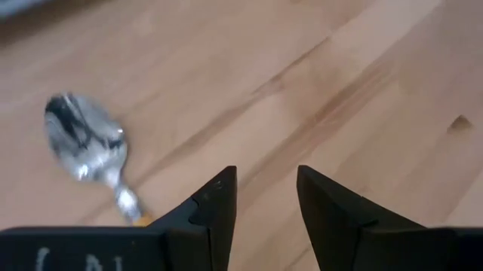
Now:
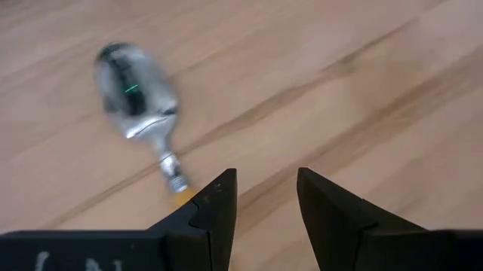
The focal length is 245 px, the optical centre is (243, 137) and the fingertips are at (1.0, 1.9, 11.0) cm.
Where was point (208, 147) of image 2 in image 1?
[161, 176]
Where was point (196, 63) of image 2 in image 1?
[139, 102]
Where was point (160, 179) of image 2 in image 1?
[117, 213]
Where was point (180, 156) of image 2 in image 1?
[134, 188]
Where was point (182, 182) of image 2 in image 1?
[139, 211]
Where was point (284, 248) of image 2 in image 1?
[249, 257]
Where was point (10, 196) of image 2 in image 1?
out of view
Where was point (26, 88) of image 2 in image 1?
out of view
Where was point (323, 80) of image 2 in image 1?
[257, 99]
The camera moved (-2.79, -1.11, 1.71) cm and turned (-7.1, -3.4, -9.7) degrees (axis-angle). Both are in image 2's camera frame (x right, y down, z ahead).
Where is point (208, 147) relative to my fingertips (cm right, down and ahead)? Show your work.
Match in image 1: (161, 176)
Lens distortion: small
Corrected for the turn = (161, 176) rotated by (7.1, 3.4, 9.7) degrees = (175, 132)
Parallax in x = 175 - 208 = -33 px
Pixels from centre = 175 - 243 = -68 px
Depth = (focal length · move right - pixels from centre · move ahead) / parallax = (245 · (-2.79) - (-68) · 1.71) / (-33) = (-683.55 - (-116.28)) / (-33) = -567.27 / (-33) = 17.2 cm
Right of the camera = (x - centre x) · depth / focal length = (208 - 243) · 17.2 / 245 = -2.5 cm
Down from the camera = (y - centre y) · depth / focal length = (147 - 137) · 17.2 / 245 = 0.7 cm
From the fingertips = (right, down, depth) - fingertips = (-2.5, 0.7, 17.2) - (1.0, 1.9, 11.0) = (-3.5, -1.2, 6.2) cm
Would closing now pinch that exact spot? no
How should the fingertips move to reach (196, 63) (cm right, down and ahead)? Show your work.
Match in image 1: (139, 102)
Lens distortion: small
Corrected for the turn = (139, 102) rotated by (7.1, 3.4, 9.7) degrees = (163, 55)
Parallax in x = 163 - 196 = -33 px
Pixels from centre = 163 - 243 = -80 px
Depth = (focal length · move right - pixels from centre · move ahead) / parallax = (245 · (-2.79) - (-80) · 1.71) / (-33) = (-683.55 - (-136.8)) / (-33) = -546.75 / (-33) = 16.6 cm
Right of the camera = (x - centre x) · depth / focal length = (196 - 243) · 16.6 / 245 = -3.2 cm
Down from the camera = (y - centre y) · depth / focal length = (63 - 137) · 16.6 / 245 = -5.0 cm
From the fingertips = (right, down, depth) - fingertips = (-3.2, -5.0, 16.6) - (1.0, 1.9, 11.0) = (-4.2, -6.9, 5.6) cm
Would closing now pinch that exact spot? no
